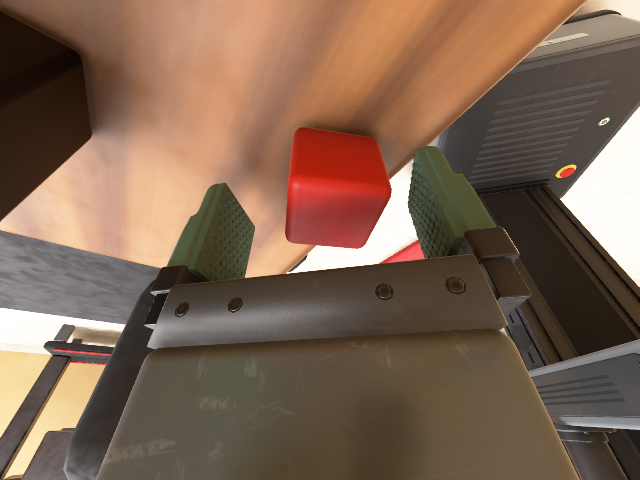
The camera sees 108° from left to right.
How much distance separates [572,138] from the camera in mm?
621

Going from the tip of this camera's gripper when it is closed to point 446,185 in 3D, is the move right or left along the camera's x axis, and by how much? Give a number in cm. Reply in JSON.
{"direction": "right", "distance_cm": 4.7}

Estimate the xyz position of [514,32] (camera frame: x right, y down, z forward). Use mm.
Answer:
(75, -80, 90)

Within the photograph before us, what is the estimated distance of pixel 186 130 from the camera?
0.392 ft

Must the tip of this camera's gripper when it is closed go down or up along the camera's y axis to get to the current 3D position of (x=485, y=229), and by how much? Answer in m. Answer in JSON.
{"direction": "down", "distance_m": 0.022}

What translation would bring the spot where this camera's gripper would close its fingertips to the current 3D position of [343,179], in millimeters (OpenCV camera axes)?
(9, 1, -34)

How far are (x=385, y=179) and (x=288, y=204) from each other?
4.3 centimetres

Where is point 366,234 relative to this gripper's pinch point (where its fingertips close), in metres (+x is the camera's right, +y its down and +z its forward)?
(0.023, 0.023, -0.012)

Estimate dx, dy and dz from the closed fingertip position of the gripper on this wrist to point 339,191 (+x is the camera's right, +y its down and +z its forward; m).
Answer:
(0.007, 0.006, -0.034)

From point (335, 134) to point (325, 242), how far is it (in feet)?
0.178

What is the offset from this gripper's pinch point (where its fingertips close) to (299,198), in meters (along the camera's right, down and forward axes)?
(-0.009, 0.008, -0.032)

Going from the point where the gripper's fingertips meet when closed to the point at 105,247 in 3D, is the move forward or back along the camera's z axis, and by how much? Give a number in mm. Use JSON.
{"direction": "forward", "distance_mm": 73}

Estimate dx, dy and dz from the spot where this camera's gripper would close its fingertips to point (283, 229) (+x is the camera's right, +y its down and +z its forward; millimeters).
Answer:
(-30, 17, 55)

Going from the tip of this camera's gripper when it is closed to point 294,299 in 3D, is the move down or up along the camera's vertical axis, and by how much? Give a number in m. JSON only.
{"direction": "down", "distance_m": 0.042}

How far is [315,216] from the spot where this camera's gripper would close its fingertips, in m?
0.027

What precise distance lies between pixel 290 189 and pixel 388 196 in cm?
4.1

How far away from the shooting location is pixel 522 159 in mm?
672

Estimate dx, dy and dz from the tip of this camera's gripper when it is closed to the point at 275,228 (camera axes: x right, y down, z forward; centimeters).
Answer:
(-3.6, 1.6, 5.4)

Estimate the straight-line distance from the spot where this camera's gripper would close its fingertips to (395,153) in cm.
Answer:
4.8

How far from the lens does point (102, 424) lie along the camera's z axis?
1.302ft
